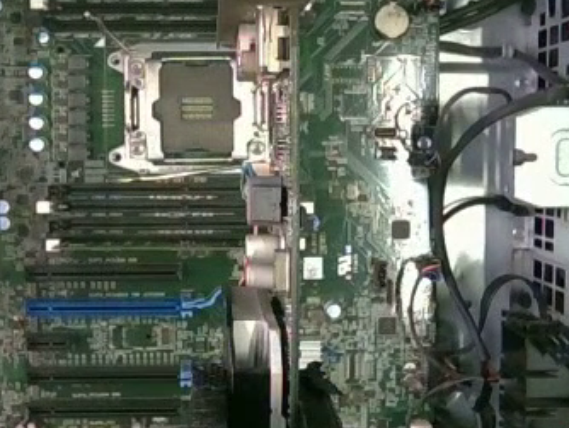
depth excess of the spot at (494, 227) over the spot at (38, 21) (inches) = 2.3
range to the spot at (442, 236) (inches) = 16.0
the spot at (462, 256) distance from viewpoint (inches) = 16.7
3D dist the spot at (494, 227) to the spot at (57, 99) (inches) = 10.9
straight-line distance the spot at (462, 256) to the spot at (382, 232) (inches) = 2.2
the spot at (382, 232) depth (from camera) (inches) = 16.0
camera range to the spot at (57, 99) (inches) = 14.8
